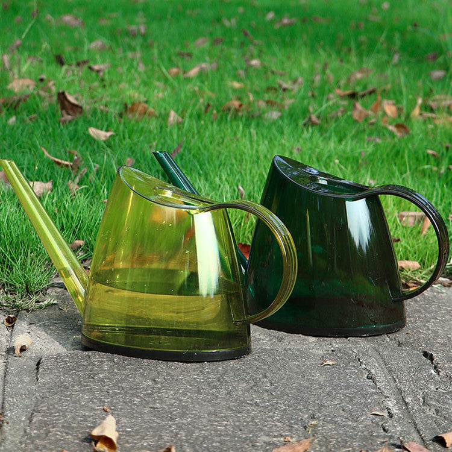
Length of the watering can lid seen at <160, 190> (longest side)? Report lengths in centimetres.

Maybe 8.7 cm.

How wide do my fingers need to spread to hold the curved plastic handle seen at <284, 251>? Report lengths in centimetres.

Probably around 7.6 cm.

Could a parallel gripper set to 4 cm close around the brown leaf on grass seen at <140, 111>?

Yes.

Identify whichever of the brown leaf on grass seen at <140, 111> and the plastic spout seen at <185, 185> lies farther from the camera.

The brown leaf on grass is farther.

